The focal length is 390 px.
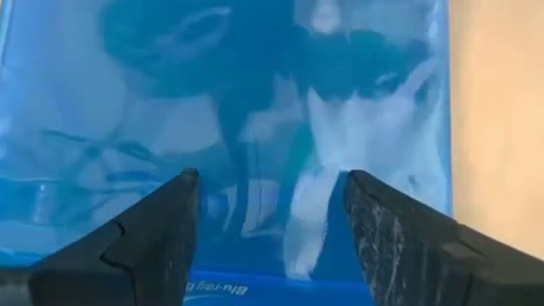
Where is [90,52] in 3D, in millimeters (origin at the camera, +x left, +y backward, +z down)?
(60, -120, -33)

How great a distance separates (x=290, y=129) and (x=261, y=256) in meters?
0.040

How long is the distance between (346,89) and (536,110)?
0.250 feet

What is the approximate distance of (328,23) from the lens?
0.425 feet

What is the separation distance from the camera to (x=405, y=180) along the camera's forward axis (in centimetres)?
12.9

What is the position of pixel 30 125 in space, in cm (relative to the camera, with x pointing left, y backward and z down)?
(7.7, -11.5, -0.9)

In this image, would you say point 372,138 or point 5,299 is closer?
point 5,299

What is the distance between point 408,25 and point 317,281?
90mm

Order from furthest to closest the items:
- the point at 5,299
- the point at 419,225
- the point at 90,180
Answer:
the point at 90,180 → the point at 419,225 → the point at 5,299

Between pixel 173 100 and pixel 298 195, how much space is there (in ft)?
0.164

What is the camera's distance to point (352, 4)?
131 millimetres

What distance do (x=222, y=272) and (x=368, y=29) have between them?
0.092 meters

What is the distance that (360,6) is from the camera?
5.18 inches

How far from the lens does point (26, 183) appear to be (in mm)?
114

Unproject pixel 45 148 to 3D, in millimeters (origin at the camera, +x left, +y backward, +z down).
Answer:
(71, -115, -1)

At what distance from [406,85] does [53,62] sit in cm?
11.7

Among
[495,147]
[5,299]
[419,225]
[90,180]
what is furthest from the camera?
[495,147]

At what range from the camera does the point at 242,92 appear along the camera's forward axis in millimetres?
123

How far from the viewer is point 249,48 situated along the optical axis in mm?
125

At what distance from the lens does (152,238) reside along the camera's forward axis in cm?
6.8

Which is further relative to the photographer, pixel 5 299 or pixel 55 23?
pixel 55 23

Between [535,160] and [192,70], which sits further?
[535,160]

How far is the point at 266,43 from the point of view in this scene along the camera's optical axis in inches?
4.97
